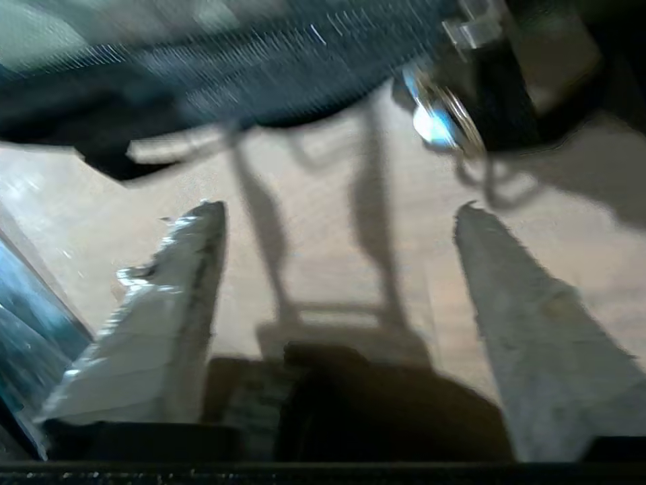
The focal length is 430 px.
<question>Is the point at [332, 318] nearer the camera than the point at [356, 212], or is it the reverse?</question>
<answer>point at [356, 212]</answer>
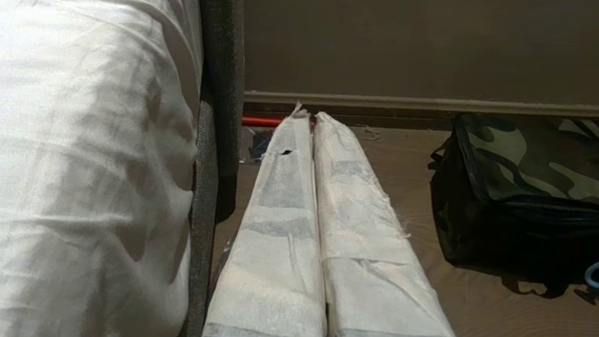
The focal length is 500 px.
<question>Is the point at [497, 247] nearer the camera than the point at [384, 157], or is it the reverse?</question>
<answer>point at [497, 247]</answer>
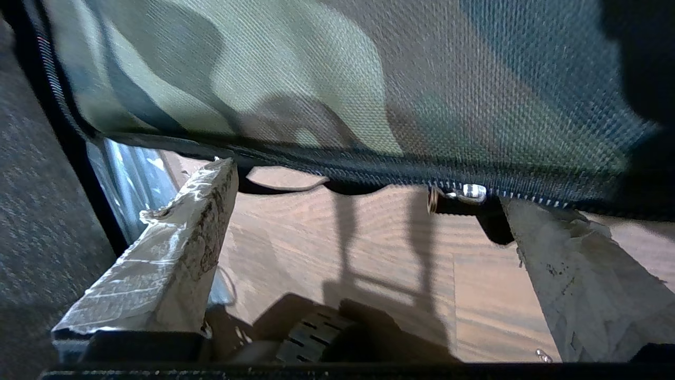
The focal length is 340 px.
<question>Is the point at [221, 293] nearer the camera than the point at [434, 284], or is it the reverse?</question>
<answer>point at [434, 284]</answer>
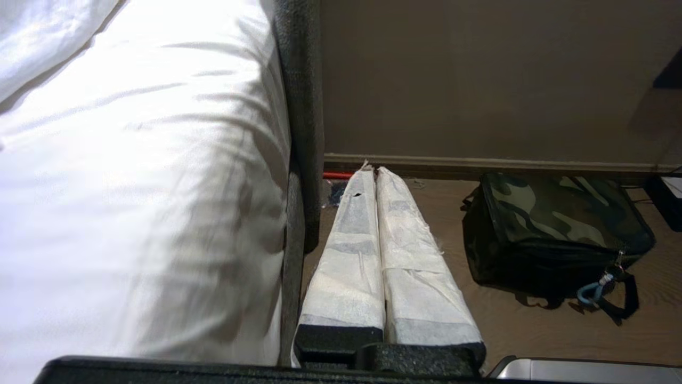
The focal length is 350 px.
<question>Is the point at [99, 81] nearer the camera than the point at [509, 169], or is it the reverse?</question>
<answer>point at [99, 81]</answer>
